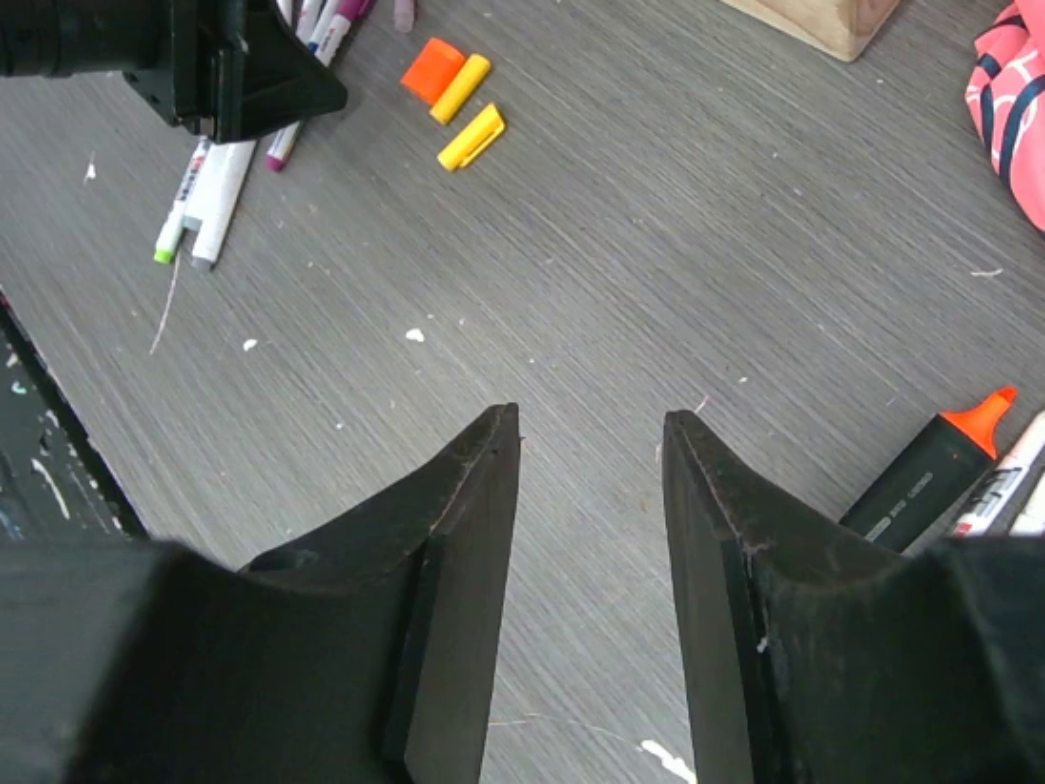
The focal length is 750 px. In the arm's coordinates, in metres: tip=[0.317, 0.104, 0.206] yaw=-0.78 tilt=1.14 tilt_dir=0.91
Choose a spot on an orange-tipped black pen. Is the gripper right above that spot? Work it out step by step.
Orange-tipped black pen: at (946, 458)
Where the gripper would land: (709, 478)
Error right in the image ≈ 0.095 m
Error up in the image ≈ 0.004 m
Image right, in the arm's axes = (cos(yaw), sin(yaw)) = (cos(-0.78), sin(-0.78)) = (0.711, -0.703)
Image up, in the arm's axes = (-sin(yaw), cos(yaw)) = (0.703, 0.711)
Move = error right × image right + error up × image up = 0.095 × (0.711, -0.703) + 0.004 × (0.703, 0.711) = (0.070, -0.064) m
Target = tip + move = (0.317, 0.104) + (0.070, -0.064) = (0.387, 0.040) m
Distance to move = √(0.070² + (-0.064)²) = 0.095 m
Lined up (within 0.02 m)? 0.095 ≥ 0.02, so no
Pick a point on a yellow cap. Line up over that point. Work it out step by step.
Yellow cap: at (477, 67)
Where the gripper would land: (709, 478)
Error right in the image ≈ -0.115 m
Error up in the image ≈ 0.218 m
Image right, in the arm's axes = (cos(yaw), sin(yaw)) = (cos(-0.78), sin(-0.78)) = (0.711, -0.703)
Image up, in the arm's axes = (-sin(yaw), cos(yaw)) = (0.703, 0.711)
Move = error right × image right + error up × image up = -0.115 × (0.711, -0.703) + 0.218 × (0.703, 0.711) = (0.071, 0.236) m
Target = tip + move = (0.317, 0.104) + (0.071, 0.236) = (0.388, 0.340) m
Distance to move = √(0.071² + 0.236²) = 0.246 m
Lined up already (within 0.02 m)? 0.246 ≥ 0.02, so no
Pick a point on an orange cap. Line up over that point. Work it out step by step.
Orange cap: at (439, 63)
Where the gripper would land: (709, 478)
Error right in the image ≈ -0.136 m
Error up in the image ≈ 0.223 m
Image right, in the arm's axes = (cos(yaw), sin(yaw)) = (cos(-0.78), sin(-0.78)) = (0.711, -0.703)
Image up, in the arm's axes = (-sin(yaw), cos(yaw)) = (0.703, 0.711)
Move = error right × image right + error up × image up = -0.136 × (0.711, -0.703) + 0.223 × (0.703, 0.711) = (0.060, 0.254) m
Target = tip + move = (0.317, 0.104) + (0.060, 0.254) = (0.377, 0.358) m
Distance to move = √(0.060² + 0.254²) = 0.261 m
Lined up already (within 0.02 m)? 0.261 ≥ 0.02, so no
